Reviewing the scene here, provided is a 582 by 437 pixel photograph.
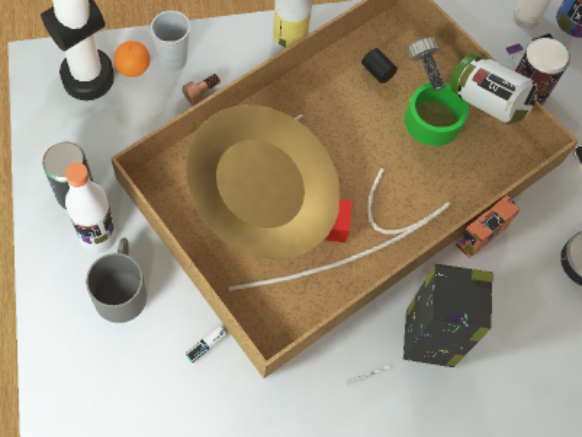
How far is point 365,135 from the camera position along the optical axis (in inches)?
58.15

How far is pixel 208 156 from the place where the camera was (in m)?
1.31

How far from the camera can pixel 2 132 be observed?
2.22m

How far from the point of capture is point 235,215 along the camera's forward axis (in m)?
1.30

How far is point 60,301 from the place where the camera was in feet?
4.38

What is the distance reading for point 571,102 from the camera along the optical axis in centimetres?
152.9

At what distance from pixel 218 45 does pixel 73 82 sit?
264mm

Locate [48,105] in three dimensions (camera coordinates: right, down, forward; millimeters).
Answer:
(-412, -192, 1465)

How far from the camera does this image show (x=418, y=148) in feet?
4.83

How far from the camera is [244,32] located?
5.072 ft

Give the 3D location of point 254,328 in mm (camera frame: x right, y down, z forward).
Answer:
(-55, 165, 1337)

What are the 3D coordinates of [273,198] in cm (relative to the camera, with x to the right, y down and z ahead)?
(-2.7, -3.1, 134.3)

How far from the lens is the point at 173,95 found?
1488mm
